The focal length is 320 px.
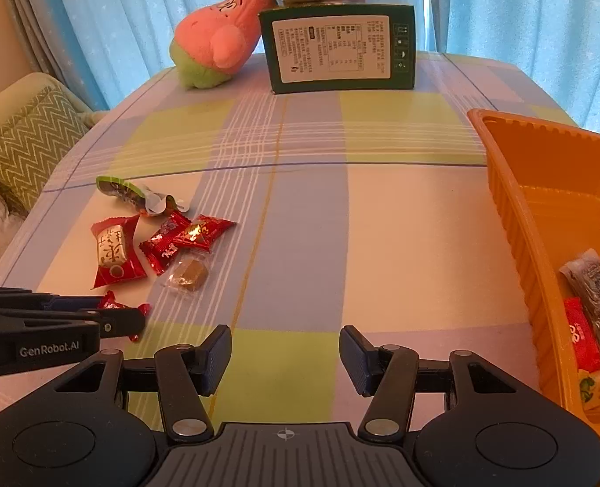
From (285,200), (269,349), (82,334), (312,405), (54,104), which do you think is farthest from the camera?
(54,104)

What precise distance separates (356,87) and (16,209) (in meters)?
1.124

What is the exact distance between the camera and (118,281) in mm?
238

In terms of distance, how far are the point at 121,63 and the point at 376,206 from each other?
3.868ft

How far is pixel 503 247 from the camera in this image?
0.757ft

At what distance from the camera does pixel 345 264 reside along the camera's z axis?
239mm

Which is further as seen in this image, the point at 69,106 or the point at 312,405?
the point at 69,106

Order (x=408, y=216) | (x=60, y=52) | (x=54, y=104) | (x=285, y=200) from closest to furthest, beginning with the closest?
(x=408, y=216)
(x=285, y=200)
(x=54, y=104)
(x=60, y=52)

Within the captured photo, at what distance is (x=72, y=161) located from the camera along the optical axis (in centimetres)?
41.0

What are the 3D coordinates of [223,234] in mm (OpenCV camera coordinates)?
(-64, -8, 272)

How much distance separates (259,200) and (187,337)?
0.452 feet

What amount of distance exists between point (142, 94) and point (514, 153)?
2.056 ft

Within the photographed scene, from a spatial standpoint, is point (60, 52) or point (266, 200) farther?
point (60, 52)

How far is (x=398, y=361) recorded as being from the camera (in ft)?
0.281

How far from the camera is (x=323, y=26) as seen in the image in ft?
1.191

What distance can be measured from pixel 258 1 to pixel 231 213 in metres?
0.402

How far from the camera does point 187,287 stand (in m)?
0.235

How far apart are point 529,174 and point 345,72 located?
0.901 feet

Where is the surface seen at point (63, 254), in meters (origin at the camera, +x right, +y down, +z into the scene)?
(-0.249, 0.010, 0.283)

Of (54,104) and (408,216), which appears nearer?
(408,216)

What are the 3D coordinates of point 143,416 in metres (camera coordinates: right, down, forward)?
(-0.091, 0.102, 0.160)

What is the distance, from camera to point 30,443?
38mm

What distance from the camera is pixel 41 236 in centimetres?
30.9
